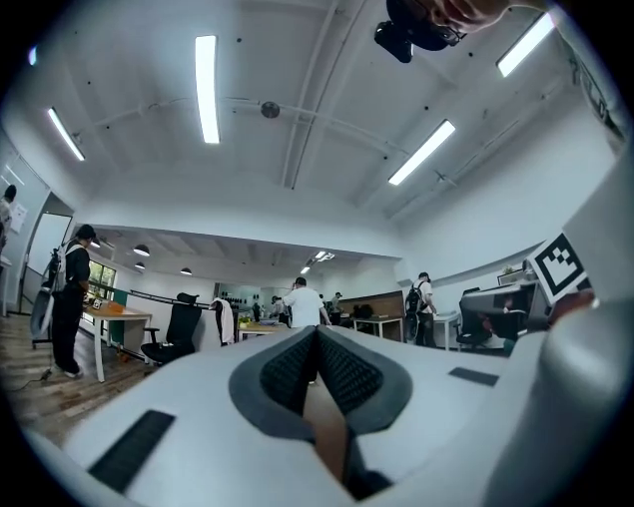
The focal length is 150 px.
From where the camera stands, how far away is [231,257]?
5.008 m

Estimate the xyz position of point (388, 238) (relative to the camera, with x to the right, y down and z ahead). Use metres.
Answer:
(1.718, -0.369, 3.395)

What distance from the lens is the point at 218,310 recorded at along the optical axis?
4.859 feet

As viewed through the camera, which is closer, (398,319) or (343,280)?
(398,319)

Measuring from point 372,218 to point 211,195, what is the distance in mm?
3464

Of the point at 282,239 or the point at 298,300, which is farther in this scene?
the point at 282,239

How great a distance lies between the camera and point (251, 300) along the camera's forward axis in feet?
15.914

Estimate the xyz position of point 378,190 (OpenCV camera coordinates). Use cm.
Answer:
(121.9, -124.8, 271.6)

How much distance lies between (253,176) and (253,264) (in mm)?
3338

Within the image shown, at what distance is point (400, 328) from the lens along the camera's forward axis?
10.847 feet

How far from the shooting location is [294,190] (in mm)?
2933

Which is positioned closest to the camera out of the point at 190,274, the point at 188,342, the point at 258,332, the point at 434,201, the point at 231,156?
the point at 188,342

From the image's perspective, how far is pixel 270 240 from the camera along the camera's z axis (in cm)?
245.5

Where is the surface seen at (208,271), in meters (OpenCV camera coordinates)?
(-4.245, 0.730, 5.101)

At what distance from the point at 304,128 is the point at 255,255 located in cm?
430.7

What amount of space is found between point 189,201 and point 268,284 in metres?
3.717

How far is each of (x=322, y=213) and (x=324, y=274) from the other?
367.2cm

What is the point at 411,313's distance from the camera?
2193 mm

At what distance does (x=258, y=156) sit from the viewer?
2.336 m

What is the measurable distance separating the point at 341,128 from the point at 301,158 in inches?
32.23

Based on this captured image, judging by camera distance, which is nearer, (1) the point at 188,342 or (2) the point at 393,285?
(1) the point at 188,342

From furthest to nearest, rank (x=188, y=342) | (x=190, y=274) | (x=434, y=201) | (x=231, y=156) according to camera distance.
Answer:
1. (x=190, y=274)
2. (x=434, y=201)
3. (x=231, y=156)
4. (x=188, y=342)

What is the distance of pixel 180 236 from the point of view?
2.111 meters
